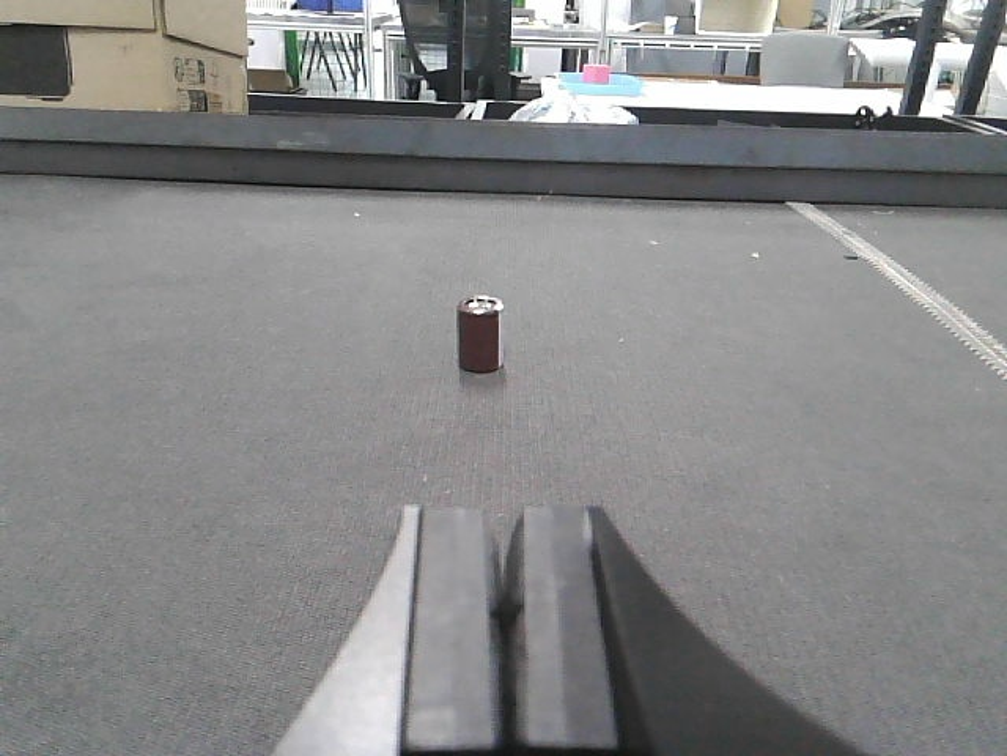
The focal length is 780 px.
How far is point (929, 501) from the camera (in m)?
0.391
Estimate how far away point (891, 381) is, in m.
0.508
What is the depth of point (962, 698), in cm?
28.1
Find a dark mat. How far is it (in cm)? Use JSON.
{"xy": [238, 410], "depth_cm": 44.2}
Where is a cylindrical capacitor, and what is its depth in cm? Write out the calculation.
Position in the image: (480, 334)
Edges: (479, 295), (479, 372)
Apparent size = 372 - 295 = 77 px
Physical size ≈ 5.2 cm
Distance = focal length · physical size / apparent size = 780 · 5.2 / 77 = 52.7 cm
